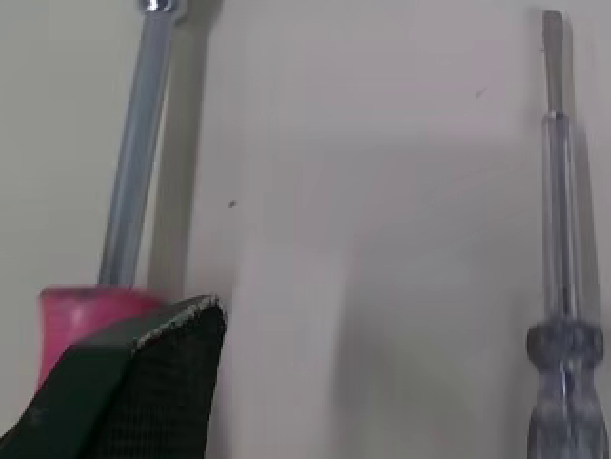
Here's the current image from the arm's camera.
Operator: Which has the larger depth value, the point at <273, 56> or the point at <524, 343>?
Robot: the point at <273, 56>
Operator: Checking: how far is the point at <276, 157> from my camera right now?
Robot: 13.9 cm
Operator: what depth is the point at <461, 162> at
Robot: 13.4 cm
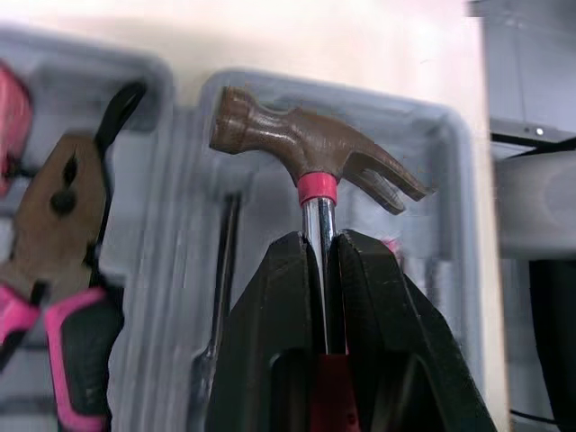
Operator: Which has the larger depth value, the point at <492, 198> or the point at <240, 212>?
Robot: the point at <492, 198>
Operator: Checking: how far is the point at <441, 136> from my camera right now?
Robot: 16.5 cm
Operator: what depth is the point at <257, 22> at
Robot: 17.5 cm
